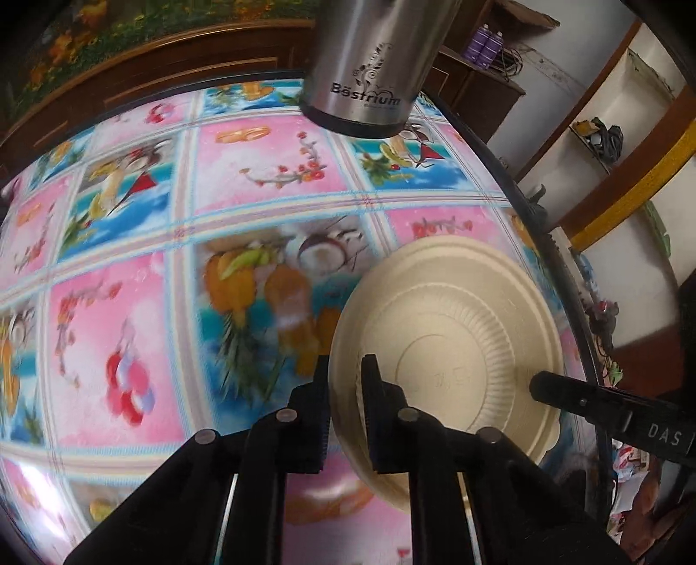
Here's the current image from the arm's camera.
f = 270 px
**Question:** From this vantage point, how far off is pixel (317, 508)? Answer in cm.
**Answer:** It's about 11.4 centimeters away.

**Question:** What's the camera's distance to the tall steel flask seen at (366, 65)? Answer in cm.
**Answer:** Estimated at 17.4 centimeters.

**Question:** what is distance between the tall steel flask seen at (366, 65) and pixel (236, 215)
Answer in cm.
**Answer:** Close to 17.6 centimeters.

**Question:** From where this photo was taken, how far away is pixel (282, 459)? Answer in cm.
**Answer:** Somewhere near 6.2 centimeters.

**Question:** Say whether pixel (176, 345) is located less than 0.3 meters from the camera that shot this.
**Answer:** yes

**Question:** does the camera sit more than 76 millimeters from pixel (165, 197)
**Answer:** yes

